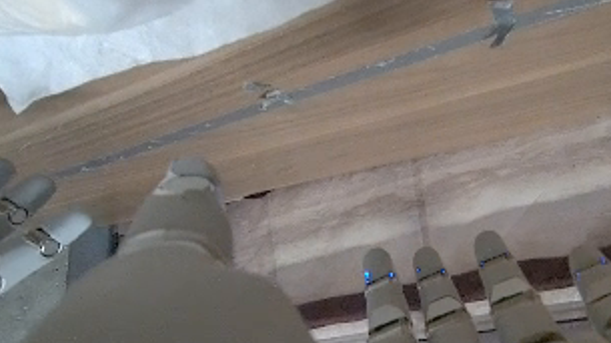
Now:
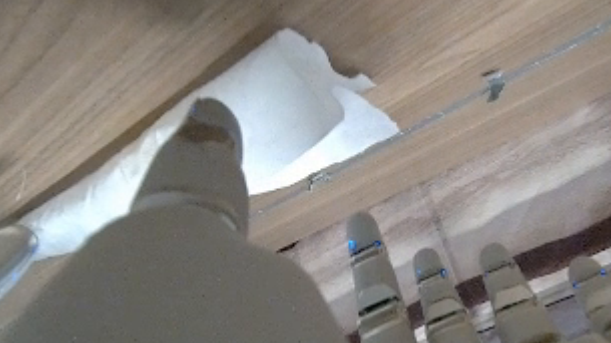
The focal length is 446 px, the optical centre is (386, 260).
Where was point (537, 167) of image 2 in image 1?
[542, 172]
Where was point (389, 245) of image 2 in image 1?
[366, 218]
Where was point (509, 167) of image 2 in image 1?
[511, 165]
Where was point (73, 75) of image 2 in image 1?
out of view
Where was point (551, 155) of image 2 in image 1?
[560, 162]
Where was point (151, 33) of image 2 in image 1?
out of view
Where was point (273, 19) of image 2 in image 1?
out of view
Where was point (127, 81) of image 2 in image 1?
out of view
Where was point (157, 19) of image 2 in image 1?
out of view
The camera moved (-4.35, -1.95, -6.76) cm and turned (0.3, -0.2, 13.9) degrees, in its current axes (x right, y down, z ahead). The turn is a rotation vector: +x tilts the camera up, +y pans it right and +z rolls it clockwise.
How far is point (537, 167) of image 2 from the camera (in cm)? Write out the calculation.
In image 1: (542, 172)
Lens distortion: small, but non-square pixels can throw off triangulation
Depth by eye ~ 57.4 cm
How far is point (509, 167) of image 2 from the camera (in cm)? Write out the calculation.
In image 1: (511, 165)
Lens distortion: small, but non-square pixels can throw off triangulation
Depth by eye ~ 58.9 cm
